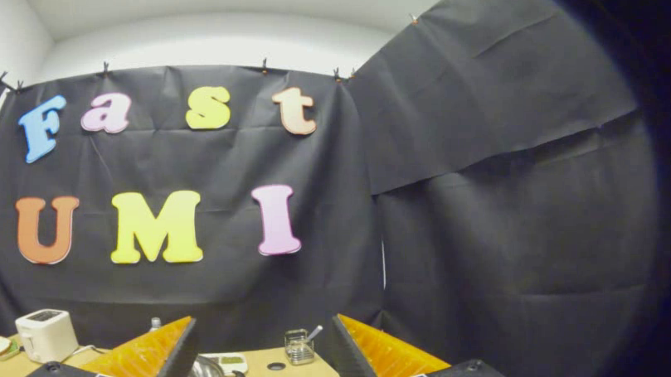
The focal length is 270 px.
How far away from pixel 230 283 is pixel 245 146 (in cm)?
63.7

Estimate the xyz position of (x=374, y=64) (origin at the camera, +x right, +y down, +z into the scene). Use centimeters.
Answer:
(23.1, -67.7, 115.3)

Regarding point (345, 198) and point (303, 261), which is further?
point (345, 198)

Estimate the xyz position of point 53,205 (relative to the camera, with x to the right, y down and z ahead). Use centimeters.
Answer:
(-104.1, 3.0, 57.2)

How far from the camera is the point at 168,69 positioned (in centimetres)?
104.1

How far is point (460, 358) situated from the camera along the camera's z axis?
64.5 centimetres

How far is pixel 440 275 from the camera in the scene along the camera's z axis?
2.714 ft

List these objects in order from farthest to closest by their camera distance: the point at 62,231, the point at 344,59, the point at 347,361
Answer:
the point at 344,59
the point at 62,231
the point at 347,361

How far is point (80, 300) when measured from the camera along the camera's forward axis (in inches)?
21.05

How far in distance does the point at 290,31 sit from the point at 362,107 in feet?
3.46

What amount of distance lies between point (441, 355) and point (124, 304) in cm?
118.5

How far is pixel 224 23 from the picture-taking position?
1.41 m

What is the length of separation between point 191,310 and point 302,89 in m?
1.25

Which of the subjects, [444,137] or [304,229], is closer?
[444,137]

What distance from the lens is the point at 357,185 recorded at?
1.17 m

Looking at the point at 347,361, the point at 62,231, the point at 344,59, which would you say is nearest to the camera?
the point at 347,361

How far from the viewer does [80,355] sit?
0.36m

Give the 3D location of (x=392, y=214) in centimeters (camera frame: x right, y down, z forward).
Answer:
(23.9, 11.2, 107.6)

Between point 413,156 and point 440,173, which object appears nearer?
point 440,173

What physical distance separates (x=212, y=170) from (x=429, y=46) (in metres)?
1.06

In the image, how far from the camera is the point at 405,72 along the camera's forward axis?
3.253 feet

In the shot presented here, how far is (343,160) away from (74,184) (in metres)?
1.17

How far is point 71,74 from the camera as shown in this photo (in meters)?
0.77
